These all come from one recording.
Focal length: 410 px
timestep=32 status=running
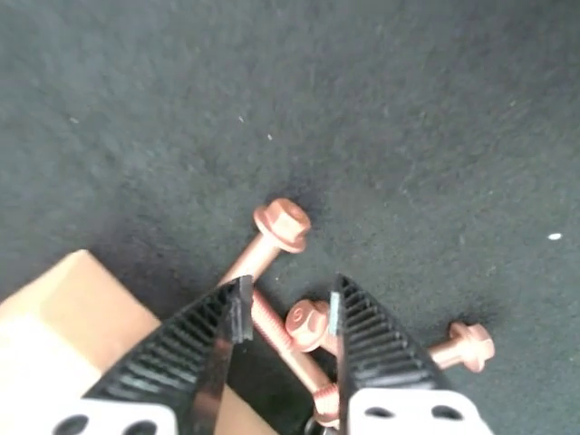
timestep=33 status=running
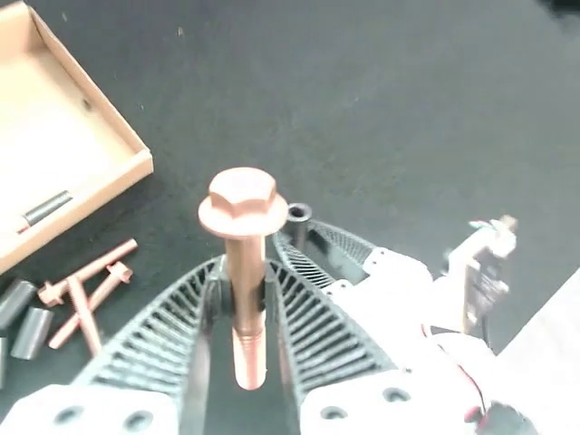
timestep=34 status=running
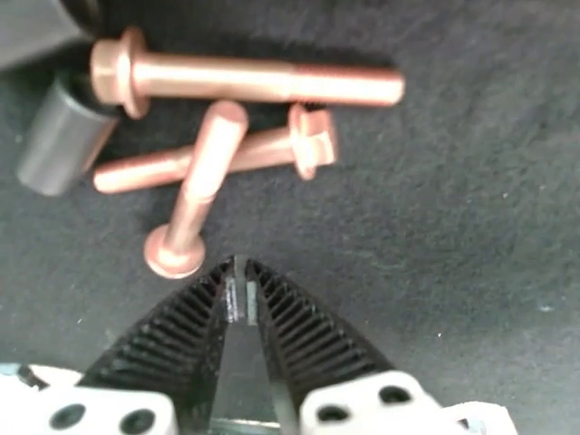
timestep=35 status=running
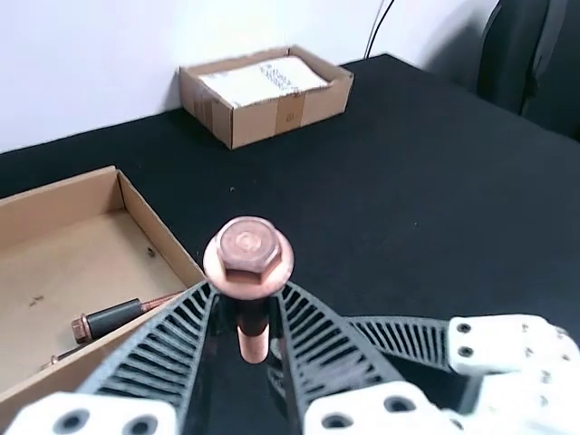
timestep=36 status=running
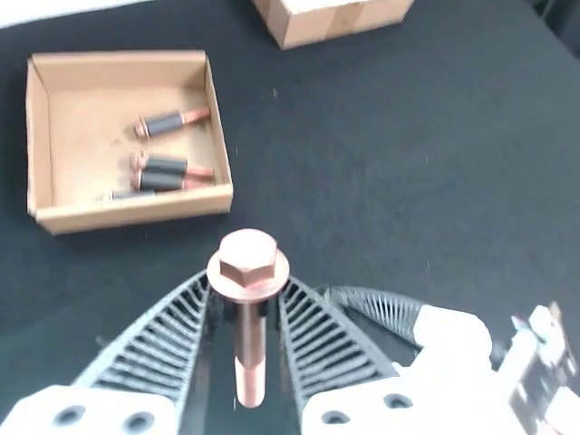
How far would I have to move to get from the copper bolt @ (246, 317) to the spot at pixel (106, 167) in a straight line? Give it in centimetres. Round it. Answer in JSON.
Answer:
{"result_cm": 31}
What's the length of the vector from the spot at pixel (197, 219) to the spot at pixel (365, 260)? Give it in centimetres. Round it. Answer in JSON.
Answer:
{"result_cm": 17}
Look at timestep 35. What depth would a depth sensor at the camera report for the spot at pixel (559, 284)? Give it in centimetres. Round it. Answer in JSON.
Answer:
{"result_cm": 40}
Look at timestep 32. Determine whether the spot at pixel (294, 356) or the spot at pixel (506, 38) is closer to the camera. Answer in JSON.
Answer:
{"result": "spot at pixel (506, 38)"}
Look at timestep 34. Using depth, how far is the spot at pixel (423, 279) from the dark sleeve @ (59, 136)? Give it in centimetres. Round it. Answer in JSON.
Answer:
{"result_cm": 14}
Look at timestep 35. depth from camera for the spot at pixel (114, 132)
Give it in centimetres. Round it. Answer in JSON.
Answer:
{"result_cm": 47}
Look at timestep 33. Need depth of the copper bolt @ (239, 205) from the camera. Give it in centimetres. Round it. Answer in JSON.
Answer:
{"result_cm": 10}
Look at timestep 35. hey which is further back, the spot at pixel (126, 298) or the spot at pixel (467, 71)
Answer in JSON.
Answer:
{"result": "spot at pixel (467, 71)"}
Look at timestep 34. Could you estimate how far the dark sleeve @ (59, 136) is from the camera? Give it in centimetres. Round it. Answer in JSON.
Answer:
{"result_cm": 12}
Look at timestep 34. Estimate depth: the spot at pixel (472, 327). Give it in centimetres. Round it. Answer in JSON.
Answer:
{"result_cm": 18}
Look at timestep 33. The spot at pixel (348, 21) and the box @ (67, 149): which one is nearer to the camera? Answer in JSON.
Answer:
{"result": "box @ (67, 149)"}
